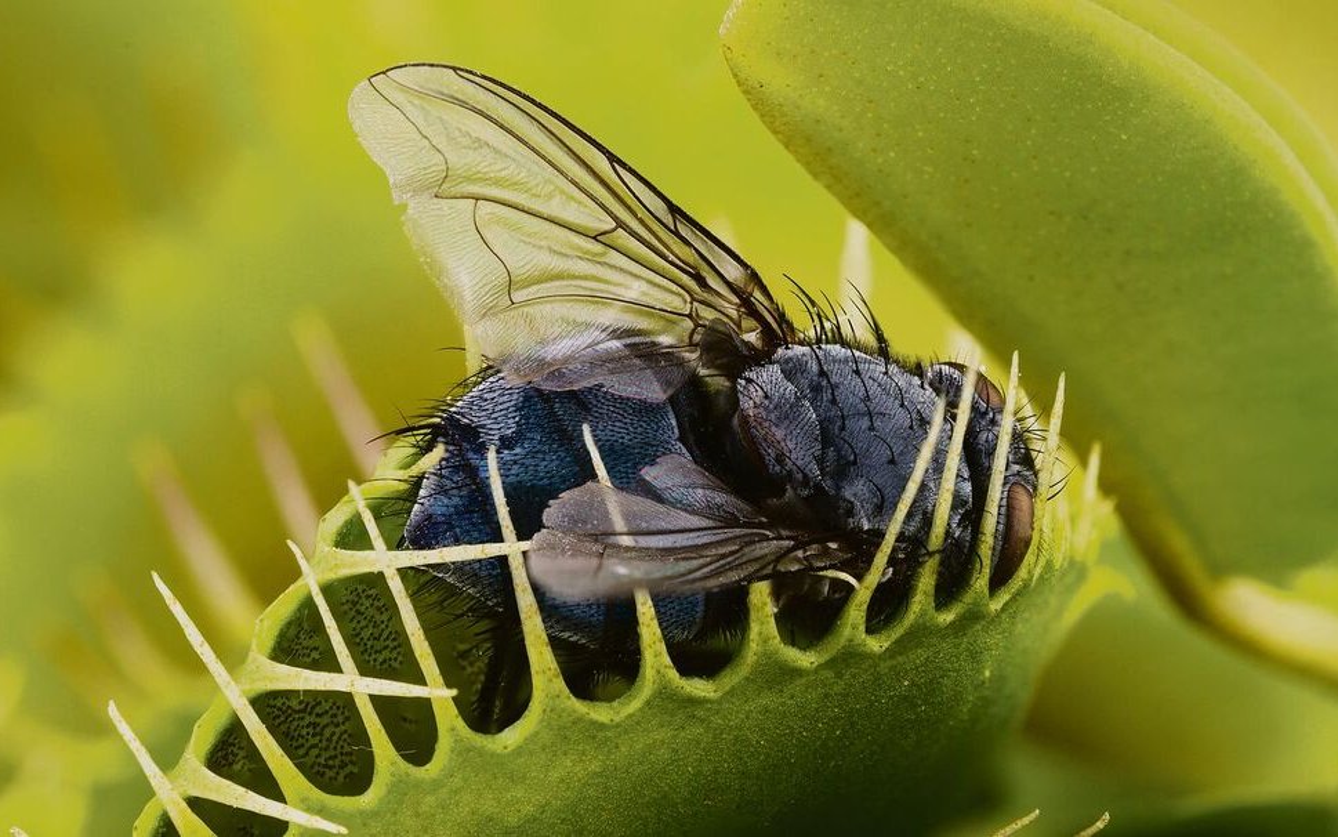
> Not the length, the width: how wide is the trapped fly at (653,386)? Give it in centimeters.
0.8
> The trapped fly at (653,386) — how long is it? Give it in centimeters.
1.4
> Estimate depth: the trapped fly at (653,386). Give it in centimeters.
3.9
